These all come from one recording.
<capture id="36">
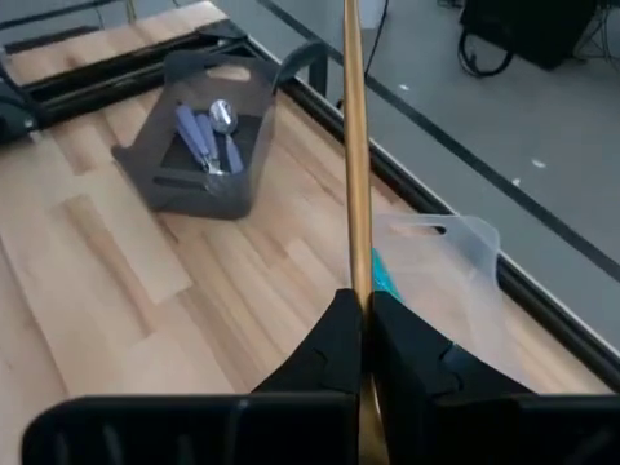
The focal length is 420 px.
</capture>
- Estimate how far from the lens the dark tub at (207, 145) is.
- around 0.524 meters
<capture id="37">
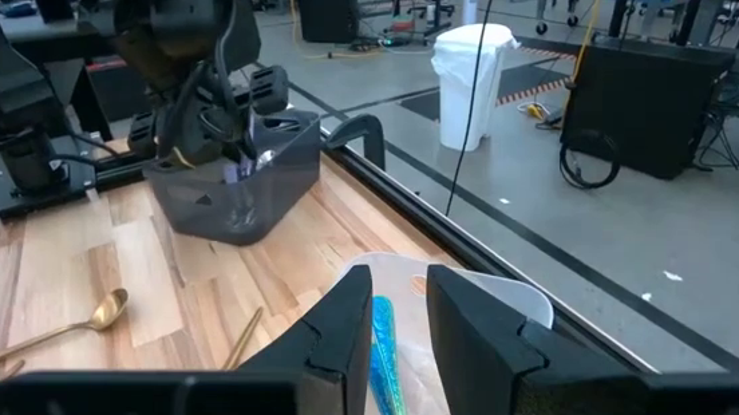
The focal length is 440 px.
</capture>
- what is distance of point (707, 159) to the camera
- around 2.170 meters
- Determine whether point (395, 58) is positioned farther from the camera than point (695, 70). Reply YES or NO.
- YES
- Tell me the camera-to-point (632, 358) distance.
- around 0.310 meters
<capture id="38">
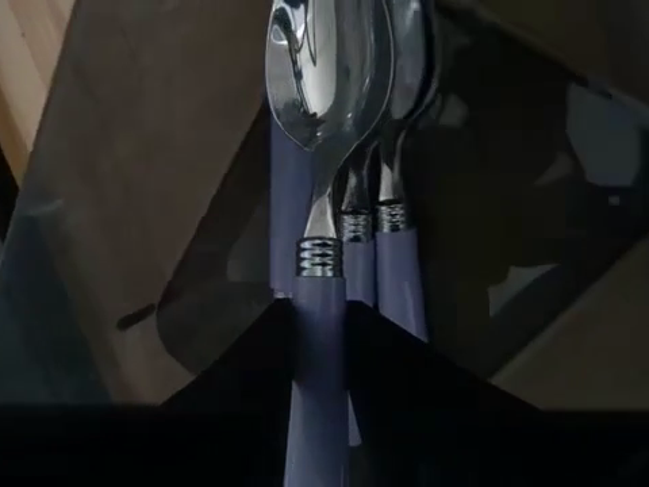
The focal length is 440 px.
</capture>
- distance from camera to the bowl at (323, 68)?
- around 0.103 meters
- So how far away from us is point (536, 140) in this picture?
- around 0.134 meters
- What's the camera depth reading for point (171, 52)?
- around 0.162 meters
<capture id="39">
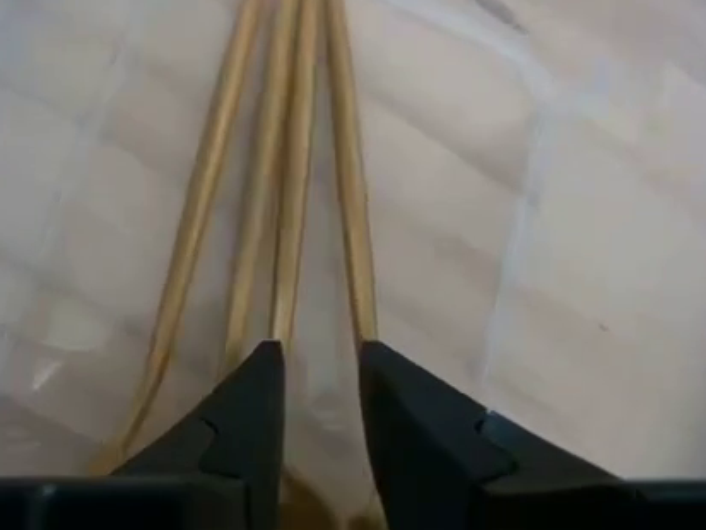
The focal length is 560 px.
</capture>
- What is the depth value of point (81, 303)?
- around 0.128 meters
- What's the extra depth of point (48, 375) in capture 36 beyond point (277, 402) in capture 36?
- around 0.335 meters
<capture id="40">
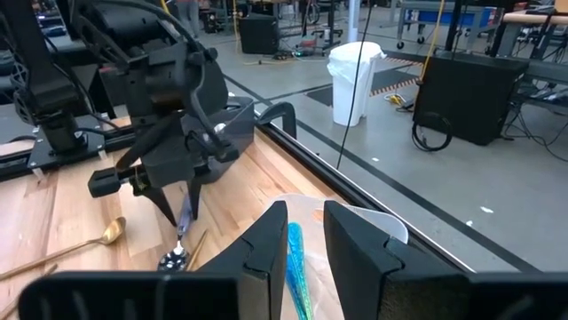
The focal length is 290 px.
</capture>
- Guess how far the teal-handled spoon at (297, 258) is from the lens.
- around 0.301 meters
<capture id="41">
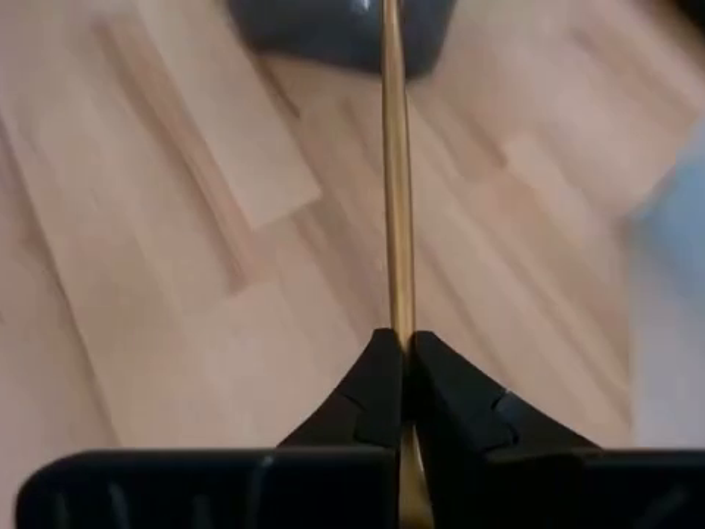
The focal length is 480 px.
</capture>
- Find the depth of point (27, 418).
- around 0.213 meters
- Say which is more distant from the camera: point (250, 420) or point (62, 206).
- point (62, 206)
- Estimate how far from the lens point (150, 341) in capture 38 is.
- around 0.199 meters
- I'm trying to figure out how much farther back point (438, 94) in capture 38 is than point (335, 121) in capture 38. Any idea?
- around 0.033 meters
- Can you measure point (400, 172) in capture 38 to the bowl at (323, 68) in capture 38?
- around 0.047 meters
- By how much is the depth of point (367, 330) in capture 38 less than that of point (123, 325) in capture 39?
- 0.043 meters
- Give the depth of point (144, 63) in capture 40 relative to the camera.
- around 0.295 meters
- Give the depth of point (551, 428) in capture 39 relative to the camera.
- around 0.162 meters
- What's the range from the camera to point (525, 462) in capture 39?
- around 0.065 meters
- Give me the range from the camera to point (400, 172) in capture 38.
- around 0.139 meters
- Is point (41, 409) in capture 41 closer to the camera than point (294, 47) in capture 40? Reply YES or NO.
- YES
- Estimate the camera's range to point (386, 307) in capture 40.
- around 0.063 meters
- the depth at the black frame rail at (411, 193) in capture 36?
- around 0.489 meters
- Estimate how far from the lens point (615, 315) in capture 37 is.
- around 1.395 meters
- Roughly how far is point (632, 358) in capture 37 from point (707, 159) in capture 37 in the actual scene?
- around 2.419 meters
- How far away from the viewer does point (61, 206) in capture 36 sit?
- around 0.476 meters
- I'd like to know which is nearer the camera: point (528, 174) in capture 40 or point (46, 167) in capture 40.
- point (46, 167) in capture 40
